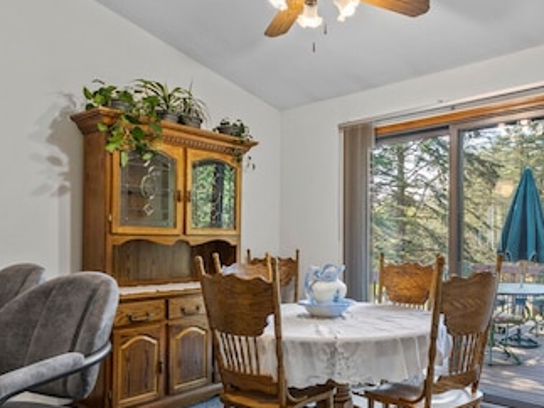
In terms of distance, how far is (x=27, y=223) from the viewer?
3332 mm

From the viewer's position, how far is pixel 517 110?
10.4 feet

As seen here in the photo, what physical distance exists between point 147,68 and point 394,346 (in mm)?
2835

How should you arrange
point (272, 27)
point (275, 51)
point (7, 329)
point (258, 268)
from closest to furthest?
1. point (7, 329)
2. point (272, 27)
3. point (258, 268)
4. point (275, 51)

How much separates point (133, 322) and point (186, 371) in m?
0.53

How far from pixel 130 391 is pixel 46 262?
3.21 feet

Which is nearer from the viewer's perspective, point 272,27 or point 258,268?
point 272,27

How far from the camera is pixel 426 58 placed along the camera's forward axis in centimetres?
345

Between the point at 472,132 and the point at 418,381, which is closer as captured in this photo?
the point at 418,381

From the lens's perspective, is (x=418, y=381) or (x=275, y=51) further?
(x=275, y=51)

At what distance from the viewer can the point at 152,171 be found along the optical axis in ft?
11.6

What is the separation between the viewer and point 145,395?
3155mm

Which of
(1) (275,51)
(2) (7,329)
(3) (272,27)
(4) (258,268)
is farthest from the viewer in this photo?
(1) (275,51)

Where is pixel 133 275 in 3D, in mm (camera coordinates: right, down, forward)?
(-949, 516, 3706)

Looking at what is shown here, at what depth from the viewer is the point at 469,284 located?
1947mm

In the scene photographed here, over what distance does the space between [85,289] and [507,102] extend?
2.74 metres

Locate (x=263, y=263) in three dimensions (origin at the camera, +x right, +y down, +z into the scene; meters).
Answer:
(-0.04, 0.38, 3.19)

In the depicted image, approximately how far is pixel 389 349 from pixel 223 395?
770mm

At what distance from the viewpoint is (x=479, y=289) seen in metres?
1.96

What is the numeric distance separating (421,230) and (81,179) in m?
2.37

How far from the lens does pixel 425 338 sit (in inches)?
79.8

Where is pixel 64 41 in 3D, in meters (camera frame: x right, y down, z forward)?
(-1.29, -1.01, 3.56)

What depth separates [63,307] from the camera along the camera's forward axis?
1661 millimetres
